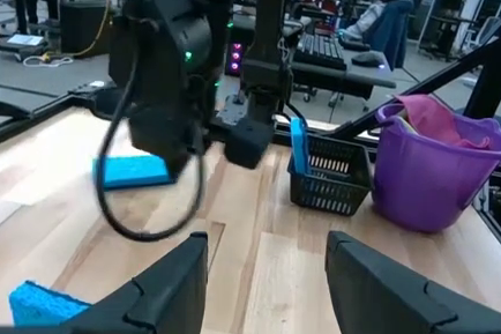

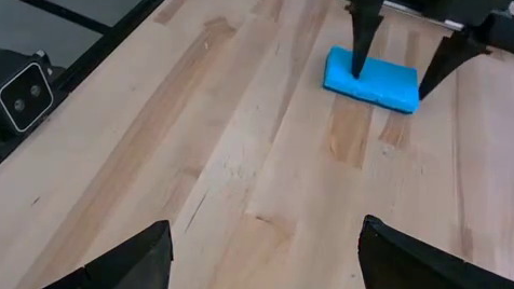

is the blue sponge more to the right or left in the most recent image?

Right.

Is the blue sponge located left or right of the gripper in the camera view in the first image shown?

Left.

